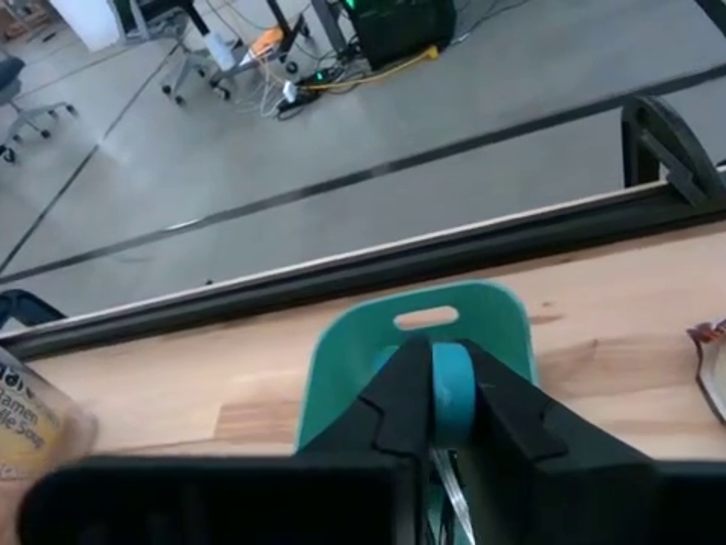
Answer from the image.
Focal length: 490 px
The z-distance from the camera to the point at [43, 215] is 3249 millimetres.
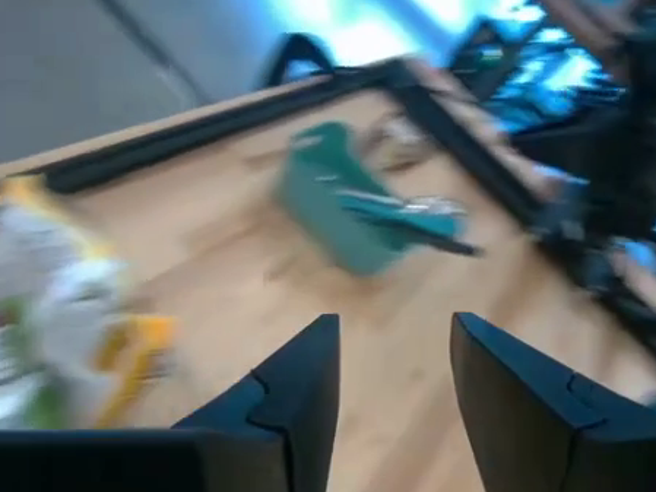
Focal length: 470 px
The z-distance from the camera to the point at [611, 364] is 558 millimetres.
